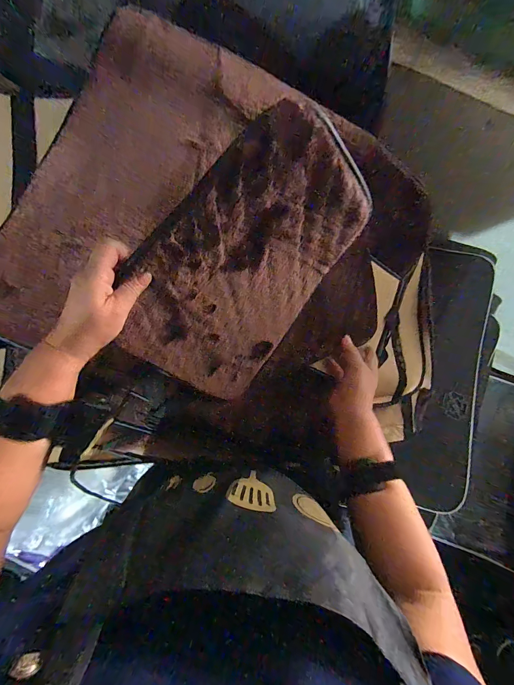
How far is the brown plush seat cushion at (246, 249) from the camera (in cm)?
35.1
